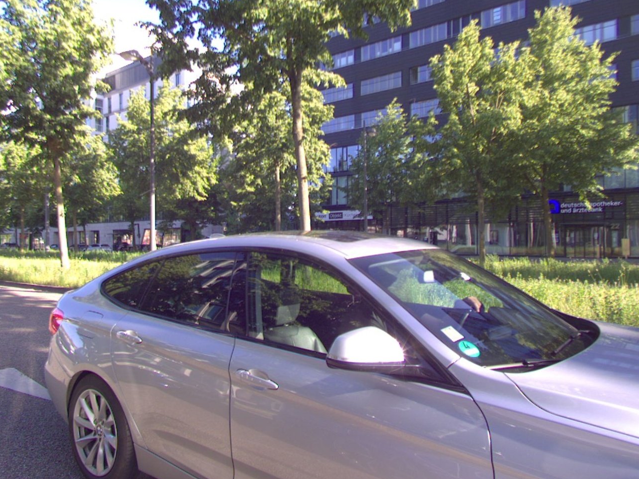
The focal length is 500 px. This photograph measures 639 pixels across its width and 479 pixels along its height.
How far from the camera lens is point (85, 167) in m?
35.1

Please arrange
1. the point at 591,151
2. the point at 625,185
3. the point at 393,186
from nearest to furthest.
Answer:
1. the point at 591,151
2. the point at 393,186
3. the point at 625,185

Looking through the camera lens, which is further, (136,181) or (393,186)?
(393,186)

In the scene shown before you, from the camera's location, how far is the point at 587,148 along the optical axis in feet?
84.6

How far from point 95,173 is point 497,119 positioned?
95.2ft

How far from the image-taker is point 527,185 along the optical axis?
32255 millimetres

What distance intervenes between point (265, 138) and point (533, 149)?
12210 mm

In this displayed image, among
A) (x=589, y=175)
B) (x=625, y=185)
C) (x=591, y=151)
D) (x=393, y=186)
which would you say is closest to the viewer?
(x=591, y=151)

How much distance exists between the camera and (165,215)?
161ft

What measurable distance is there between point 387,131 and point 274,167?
1151 cm

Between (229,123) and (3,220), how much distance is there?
2758 inches

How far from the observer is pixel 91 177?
3563cm

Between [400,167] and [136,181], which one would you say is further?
[400,167]

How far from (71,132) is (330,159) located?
593 inches

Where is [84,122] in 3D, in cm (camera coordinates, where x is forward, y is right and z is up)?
(1502, -747, 362)

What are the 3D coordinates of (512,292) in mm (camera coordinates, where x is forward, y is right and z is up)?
(2935, 1068, -286)

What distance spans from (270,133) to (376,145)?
12091 mm

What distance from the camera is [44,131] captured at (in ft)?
49.4

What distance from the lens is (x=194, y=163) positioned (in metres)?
29.8

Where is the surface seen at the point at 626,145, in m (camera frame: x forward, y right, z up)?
(29.26, 16.61, 4.99)

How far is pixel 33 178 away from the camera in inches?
1593

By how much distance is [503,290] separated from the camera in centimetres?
302
